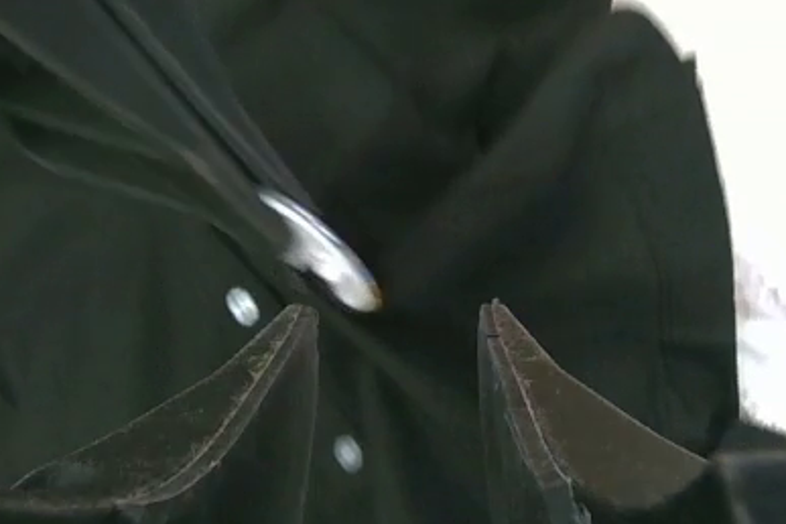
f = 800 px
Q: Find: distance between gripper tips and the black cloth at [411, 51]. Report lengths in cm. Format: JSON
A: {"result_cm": 24.2}
